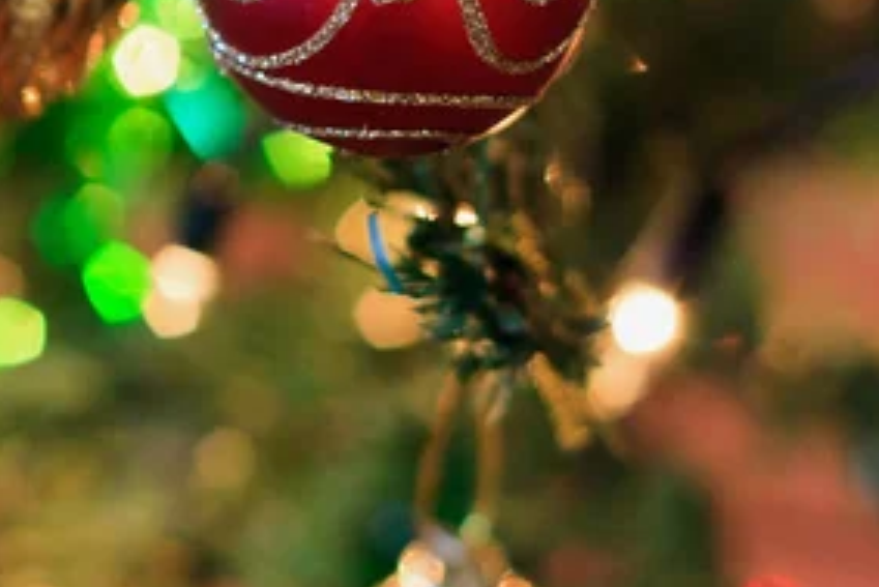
### distance from camera to the gold hanging string near x=489, y=451? Reply in plain English.
Somewhere near 51.1 cm.

### What distance is the spot at pixel x=125, y=557 from the camera at? Reply in plain English.
Roughly 69.1 cm.

### Judging by depth only, is the spot at pixel x=632, y=486 nearer to the viewer than the spot at pixel x=535, y=48? Write 1 for yes and 0 for no.
0

### I'd like to know the distance between the spot at pixel x=632, y=486 and the gold hanging string near x=489, y=451. Reply in plain English.
Roughly 16.9 cm.

### need distance the spot at pixel x=125, y=557 to the spot at pixel x=458, y=271
Reply in plain English.
Best guess: 27.4 cm.

